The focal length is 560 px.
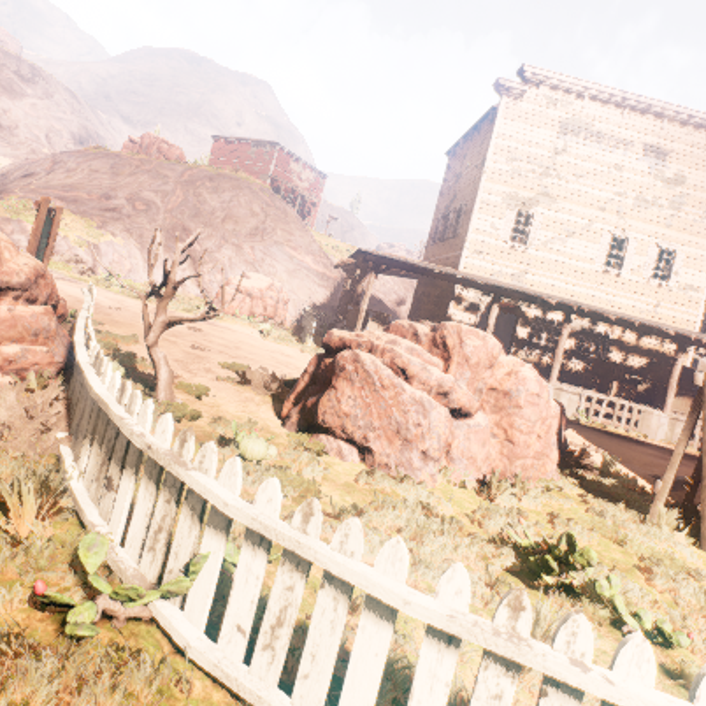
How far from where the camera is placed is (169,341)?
12963mm

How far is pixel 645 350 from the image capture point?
77.5ft

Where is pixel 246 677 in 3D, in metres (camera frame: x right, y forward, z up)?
(-0.52, 2.92, -1.53)

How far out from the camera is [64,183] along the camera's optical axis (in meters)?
31.8

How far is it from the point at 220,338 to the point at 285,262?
18.7 m

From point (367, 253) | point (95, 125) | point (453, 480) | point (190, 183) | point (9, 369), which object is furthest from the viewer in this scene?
point (95, 125)

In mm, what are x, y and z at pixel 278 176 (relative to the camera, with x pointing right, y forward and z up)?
(-7227, 51616, 17066)

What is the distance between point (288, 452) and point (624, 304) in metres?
20.5

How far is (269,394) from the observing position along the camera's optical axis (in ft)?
32.2

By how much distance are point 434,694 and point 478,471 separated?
5516 mm

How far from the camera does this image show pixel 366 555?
15.9 ft

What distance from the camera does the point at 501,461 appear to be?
8423 mm

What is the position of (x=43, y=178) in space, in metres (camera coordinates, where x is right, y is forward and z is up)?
(-19.06, 32.31, 10.78)

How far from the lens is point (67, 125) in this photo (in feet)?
200

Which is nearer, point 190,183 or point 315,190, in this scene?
point 190,183

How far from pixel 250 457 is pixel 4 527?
9.51 ft

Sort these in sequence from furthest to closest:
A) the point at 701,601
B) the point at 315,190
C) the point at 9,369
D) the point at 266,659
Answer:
1. the point at 315,190
2. the point at 9,369
3. the point at 701,601
4. the point at 266,659

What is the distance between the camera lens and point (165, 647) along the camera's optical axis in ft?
10.4

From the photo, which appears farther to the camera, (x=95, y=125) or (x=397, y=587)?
(x=95, y=125)

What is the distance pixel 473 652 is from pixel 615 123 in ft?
77.9

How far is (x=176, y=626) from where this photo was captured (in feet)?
10.2

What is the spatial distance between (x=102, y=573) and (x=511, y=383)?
6.25 metres
